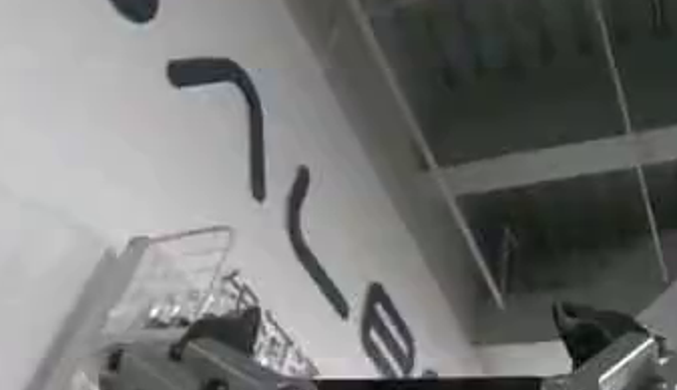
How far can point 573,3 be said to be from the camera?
6.663 feet

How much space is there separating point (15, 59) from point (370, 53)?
1.22 meters

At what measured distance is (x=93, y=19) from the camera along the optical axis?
1.13m

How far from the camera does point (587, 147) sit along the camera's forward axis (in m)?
2.08

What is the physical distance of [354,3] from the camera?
193.5 cm

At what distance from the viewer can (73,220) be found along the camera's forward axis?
3.418ft

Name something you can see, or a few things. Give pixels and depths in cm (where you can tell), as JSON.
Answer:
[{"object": "dark ribbed ceiling", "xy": [675, 41], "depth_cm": 207.0}, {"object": "wire rack", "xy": [143, 322]}]

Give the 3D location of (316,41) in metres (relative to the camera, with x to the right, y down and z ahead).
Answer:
(-0.060, -0.430, 1.797)

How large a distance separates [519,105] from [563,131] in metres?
0.19

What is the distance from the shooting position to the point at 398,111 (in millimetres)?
2141

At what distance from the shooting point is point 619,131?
6.632ft

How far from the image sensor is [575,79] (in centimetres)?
217.7

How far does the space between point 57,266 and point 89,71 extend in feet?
1.09

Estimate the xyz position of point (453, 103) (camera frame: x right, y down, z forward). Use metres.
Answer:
(0.422, -0.338, 2.368)

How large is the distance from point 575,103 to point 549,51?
0.674ft
